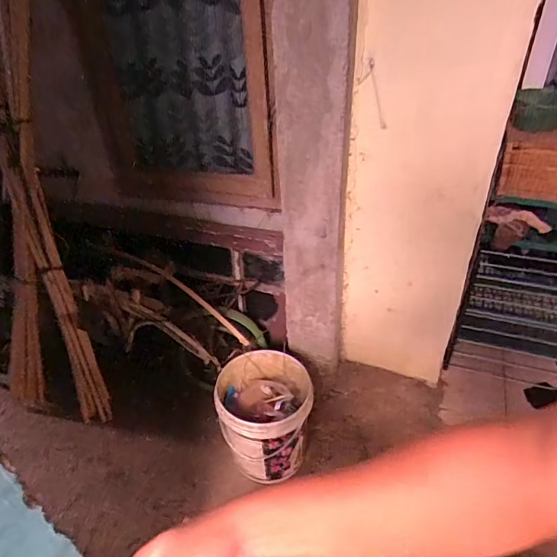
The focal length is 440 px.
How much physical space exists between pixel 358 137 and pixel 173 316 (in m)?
0.946

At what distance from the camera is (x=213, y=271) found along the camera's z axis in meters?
1.663

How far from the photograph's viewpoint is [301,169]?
121.5cm

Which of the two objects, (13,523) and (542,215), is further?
(542,215)

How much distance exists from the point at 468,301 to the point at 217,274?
1.036m

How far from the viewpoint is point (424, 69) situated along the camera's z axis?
41.82 inches

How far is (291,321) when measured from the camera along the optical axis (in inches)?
63.82

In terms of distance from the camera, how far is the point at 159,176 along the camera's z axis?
1569 millimetres

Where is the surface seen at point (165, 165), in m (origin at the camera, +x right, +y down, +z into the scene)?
(-0.424, -0.424, 1.645)

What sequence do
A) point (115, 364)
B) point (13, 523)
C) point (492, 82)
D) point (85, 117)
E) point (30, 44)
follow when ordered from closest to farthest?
point (13, 523) → point (492, 82) → point (30, 44) → point (85, 117) → point (115, 364)

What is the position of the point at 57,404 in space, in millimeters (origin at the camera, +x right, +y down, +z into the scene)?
(-944, 537, 1824)

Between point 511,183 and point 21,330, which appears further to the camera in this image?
point 21,330

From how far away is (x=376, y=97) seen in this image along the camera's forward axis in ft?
3.937

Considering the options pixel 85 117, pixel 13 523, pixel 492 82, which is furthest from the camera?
pixel 85 117

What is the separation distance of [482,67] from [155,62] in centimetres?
97.8

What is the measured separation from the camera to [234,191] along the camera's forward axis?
1550 millimetres

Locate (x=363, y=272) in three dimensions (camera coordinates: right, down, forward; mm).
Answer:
(306, -19, 1614)

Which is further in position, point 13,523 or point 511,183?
point 511,183

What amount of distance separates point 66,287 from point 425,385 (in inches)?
58.69

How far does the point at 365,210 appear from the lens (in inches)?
57.84

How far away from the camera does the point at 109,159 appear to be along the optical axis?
5.334ft

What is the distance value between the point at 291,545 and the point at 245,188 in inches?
50.87

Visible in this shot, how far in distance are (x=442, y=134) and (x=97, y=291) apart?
1.286 metres
